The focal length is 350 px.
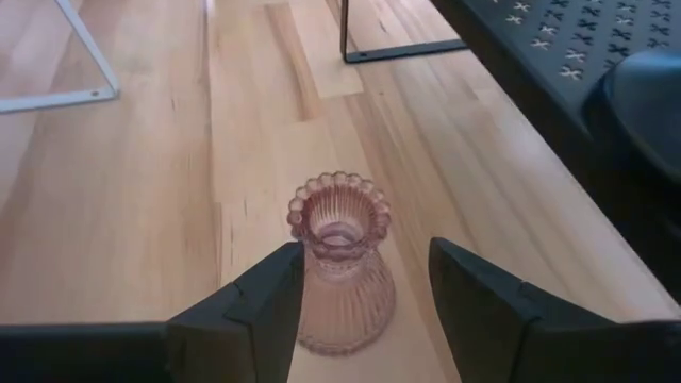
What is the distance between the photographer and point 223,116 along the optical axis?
28.5 centimetres

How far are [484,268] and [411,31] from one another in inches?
13.66

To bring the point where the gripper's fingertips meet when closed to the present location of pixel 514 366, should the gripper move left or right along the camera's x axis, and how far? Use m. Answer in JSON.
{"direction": "right", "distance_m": 0.023}

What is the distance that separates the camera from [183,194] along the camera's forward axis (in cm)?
23.9

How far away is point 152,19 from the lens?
373 mm

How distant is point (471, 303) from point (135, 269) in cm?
19.9

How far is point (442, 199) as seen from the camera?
0.790ft

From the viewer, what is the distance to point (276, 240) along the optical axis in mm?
219

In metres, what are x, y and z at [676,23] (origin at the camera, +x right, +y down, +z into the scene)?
(0.118, -0.059, 0.120)

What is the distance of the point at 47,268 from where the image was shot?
205 millimetres

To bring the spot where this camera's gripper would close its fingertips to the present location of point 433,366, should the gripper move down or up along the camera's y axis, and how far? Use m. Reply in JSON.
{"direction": "down", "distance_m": 0.072}

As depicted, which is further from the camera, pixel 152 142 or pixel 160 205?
pixel 152 142

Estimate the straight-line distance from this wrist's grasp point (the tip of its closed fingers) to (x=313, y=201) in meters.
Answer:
0.036

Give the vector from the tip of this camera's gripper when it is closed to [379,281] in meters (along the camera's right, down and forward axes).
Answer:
(0.014, 0.034, 0.095)

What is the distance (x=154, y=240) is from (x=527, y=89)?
0.216 meters

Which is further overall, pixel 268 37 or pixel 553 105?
pixel 268 37

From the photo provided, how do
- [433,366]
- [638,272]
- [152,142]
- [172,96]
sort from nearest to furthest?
[433,366]
[638,272]
[152,142]
[172,96]

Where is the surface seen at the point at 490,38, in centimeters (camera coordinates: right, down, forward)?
(5.2, -5.2, 11.6)

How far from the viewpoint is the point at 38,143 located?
26.4cm

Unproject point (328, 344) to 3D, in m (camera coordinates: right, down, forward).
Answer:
(-0.005, 0.081, 0.184)

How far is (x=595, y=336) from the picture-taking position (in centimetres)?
4.7

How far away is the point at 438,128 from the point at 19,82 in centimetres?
37.1

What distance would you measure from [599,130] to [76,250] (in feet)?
0.872

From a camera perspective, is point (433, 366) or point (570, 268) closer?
point (433, 366)

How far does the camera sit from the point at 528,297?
68 mm

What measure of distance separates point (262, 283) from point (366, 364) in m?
0.132

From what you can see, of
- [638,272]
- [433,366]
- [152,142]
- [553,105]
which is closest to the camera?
[553,105]
